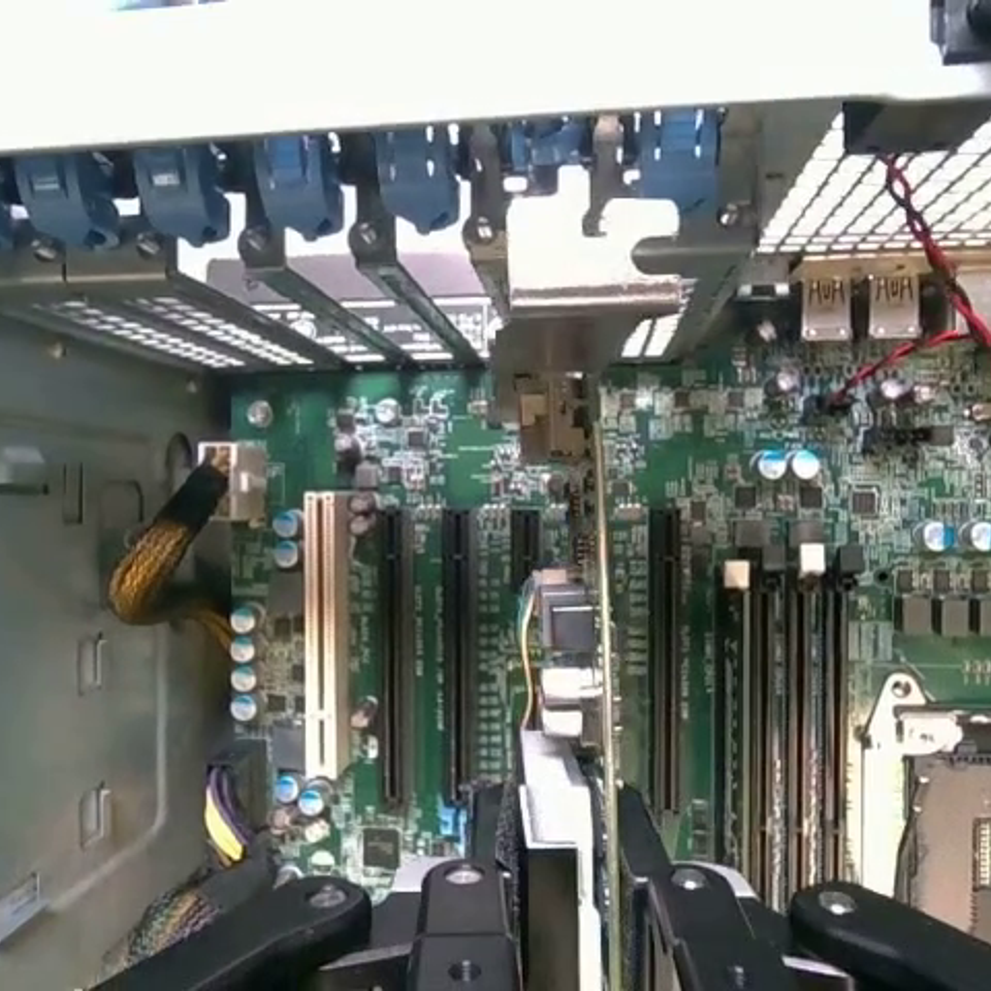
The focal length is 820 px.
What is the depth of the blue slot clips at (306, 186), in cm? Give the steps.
Real span ≈ 1.3 cm
Opposite edges: (261, 194), (340, 181)
Span in pixels = √((340 - 261)² + (194 - 181)²) = 80 px
Distance = focal length × real span / span in pixels = 820 × 1.3 / 80 = 13.3 cm
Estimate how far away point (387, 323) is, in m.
0.20
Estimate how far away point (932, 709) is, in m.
0.23
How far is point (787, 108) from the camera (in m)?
0.13
